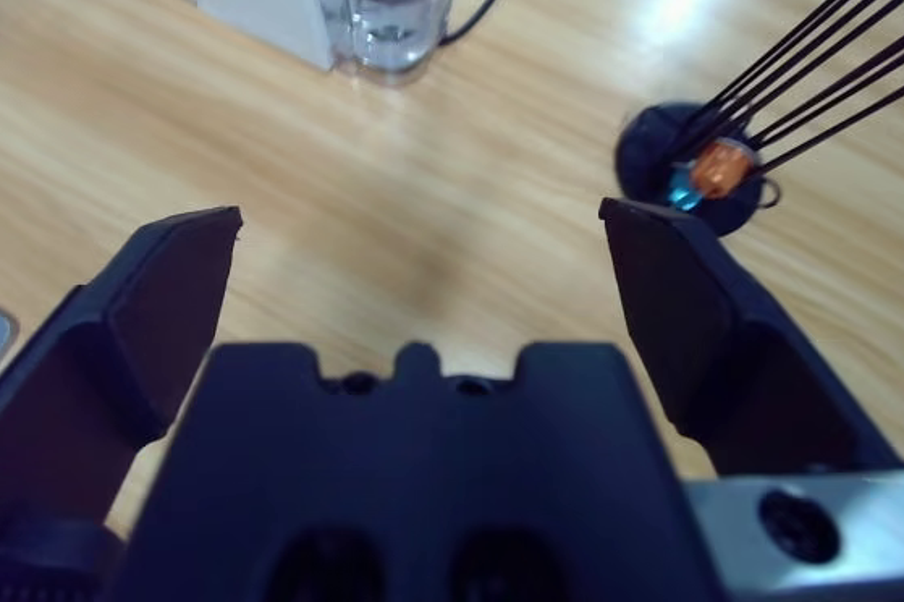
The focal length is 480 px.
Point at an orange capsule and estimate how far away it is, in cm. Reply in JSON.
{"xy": [725, 161], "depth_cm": 29.1}
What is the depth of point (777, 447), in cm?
6.9
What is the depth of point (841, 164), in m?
0.374
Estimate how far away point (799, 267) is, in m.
0.353
